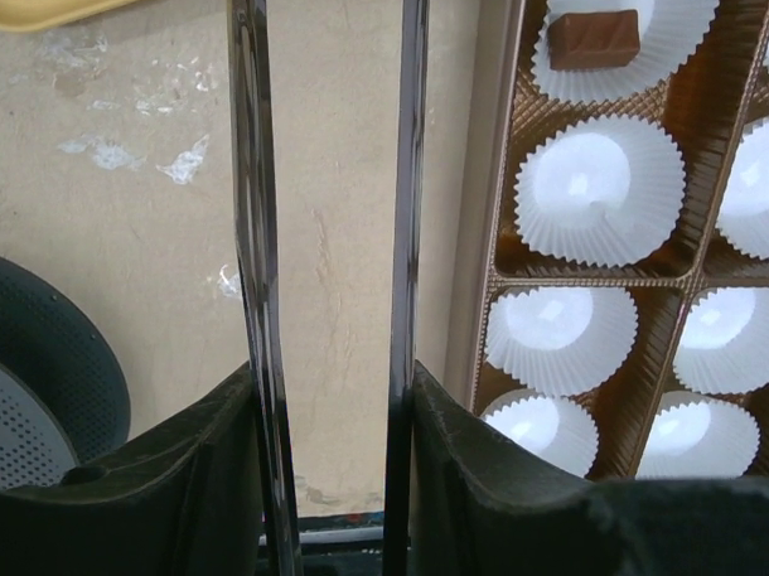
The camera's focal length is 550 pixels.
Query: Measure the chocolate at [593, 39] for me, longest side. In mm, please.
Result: Roughly 36mm at its longest.
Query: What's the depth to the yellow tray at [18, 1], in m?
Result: The camera is 0.222m from the yellow tray at [18, 1].
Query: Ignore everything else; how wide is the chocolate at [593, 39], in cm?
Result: Maybe 2.2cm.
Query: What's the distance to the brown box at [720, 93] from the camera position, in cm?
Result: It's roughly 22.5cm from the lens.
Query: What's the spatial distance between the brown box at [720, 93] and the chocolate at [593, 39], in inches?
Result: Roughly 2.3in.
